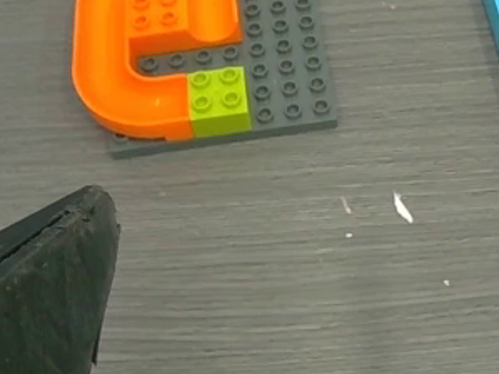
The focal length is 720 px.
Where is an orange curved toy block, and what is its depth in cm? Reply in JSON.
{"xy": [154, 7], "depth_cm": 43.0}
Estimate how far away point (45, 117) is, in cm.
42.2
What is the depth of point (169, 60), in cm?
42.8
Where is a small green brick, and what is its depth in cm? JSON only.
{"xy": [217, 102], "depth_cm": 39.1}
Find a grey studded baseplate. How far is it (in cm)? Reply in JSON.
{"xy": [282, 57], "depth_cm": 43.4}
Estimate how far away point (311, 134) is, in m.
0.414
